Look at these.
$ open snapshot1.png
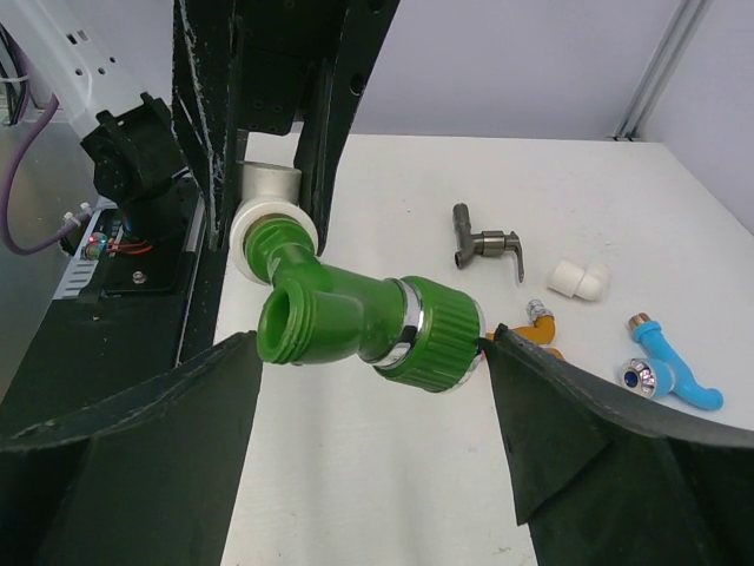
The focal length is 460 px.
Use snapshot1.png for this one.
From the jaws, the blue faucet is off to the right as seen in the photo.
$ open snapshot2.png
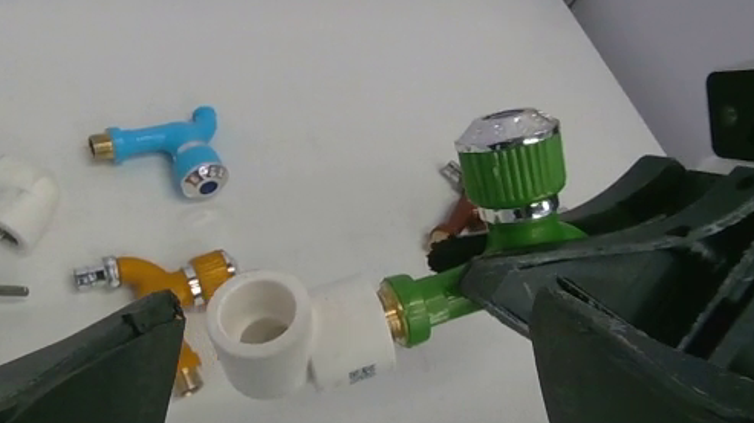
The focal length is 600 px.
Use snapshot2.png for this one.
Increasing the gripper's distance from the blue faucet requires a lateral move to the right.
